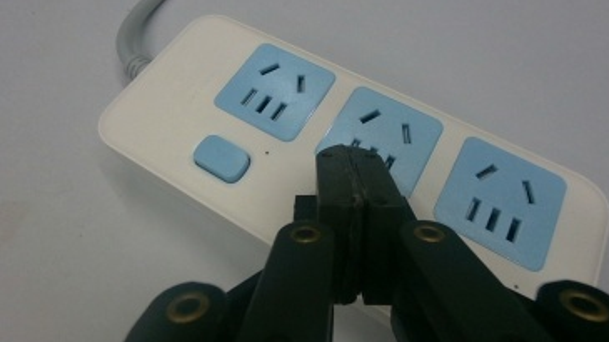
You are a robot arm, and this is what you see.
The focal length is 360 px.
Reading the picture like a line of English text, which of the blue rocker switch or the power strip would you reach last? The power strip
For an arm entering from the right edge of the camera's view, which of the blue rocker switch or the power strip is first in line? The power strip
